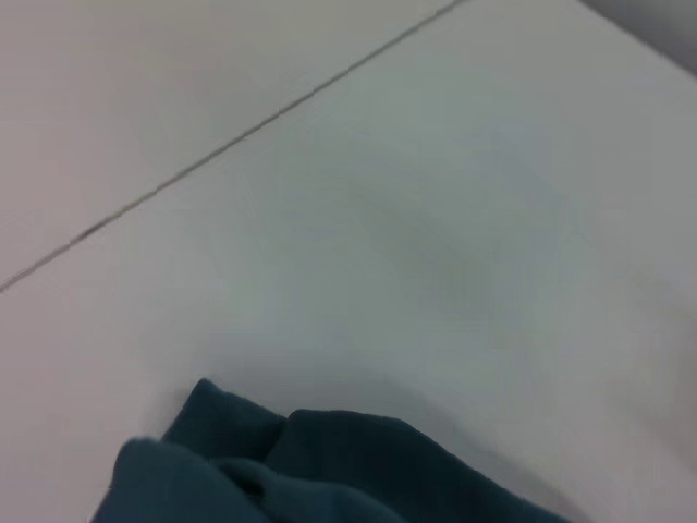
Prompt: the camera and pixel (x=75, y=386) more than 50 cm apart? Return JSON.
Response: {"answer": false}

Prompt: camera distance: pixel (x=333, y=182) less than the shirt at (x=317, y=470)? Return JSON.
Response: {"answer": false}

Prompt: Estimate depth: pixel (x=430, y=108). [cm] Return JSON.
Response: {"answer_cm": 49.8}

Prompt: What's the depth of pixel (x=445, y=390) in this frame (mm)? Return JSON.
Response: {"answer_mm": 377}

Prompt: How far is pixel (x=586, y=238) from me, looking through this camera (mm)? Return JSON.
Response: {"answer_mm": 452}

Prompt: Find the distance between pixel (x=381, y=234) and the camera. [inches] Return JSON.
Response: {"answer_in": 16.9}

